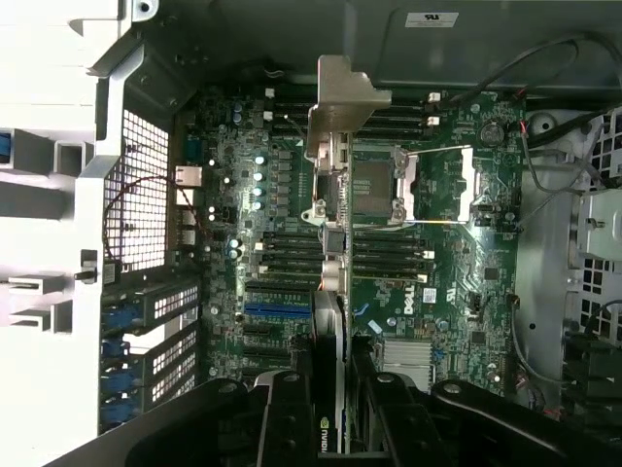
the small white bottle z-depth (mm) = Small white bottle not found
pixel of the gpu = (331, 311)
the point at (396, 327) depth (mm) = 346
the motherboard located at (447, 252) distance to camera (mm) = 341
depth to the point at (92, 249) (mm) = 213
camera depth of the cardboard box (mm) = No cardboard box in this image
